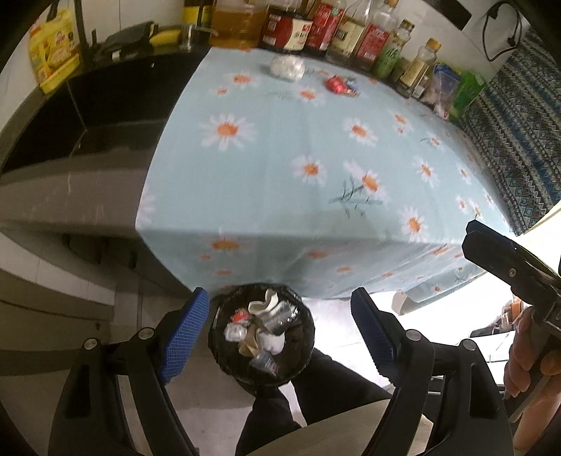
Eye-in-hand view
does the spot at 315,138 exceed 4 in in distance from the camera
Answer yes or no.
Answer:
yes
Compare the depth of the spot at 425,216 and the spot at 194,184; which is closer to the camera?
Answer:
The spot at 194,184.
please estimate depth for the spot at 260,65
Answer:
Around 12.0 in.
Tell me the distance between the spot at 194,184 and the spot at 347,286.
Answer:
Close to 15.2 in.
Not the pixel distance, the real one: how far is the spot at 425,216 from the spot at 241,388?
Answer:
Roughly 40.0 in in a straight line.
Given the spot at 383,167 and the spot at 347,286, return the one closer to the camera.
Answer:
The spot at 383,167.
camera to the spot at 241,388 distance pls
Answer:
Close to 32.1 in.
